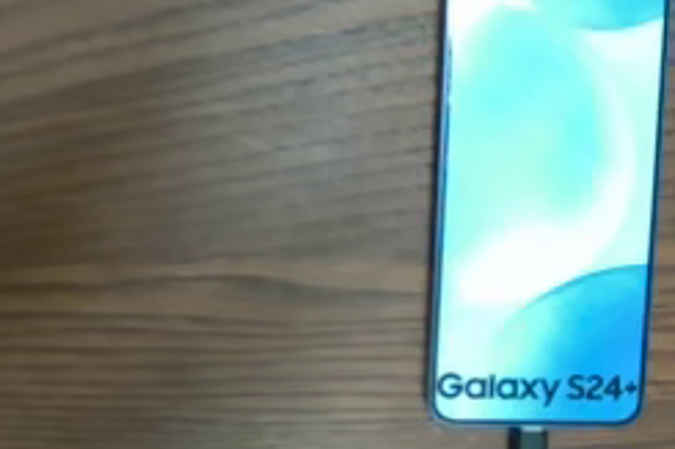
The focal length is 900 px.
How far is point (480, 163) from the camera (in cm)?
30.1
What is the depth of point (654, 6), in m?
0.297
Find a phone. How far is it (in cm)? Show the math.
Pixel: (555, 26)
Edge pixels: (437, 187), (655, 198)
Apparent size = √((655 − 437)² + (198 − 187)²) = 218 px
Real size ≈ 7.5 cm
Depth = focal length × real size / apparent size = 900 × 7.5 / 218 = 31.0 cm
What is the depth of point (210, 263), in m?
0.307
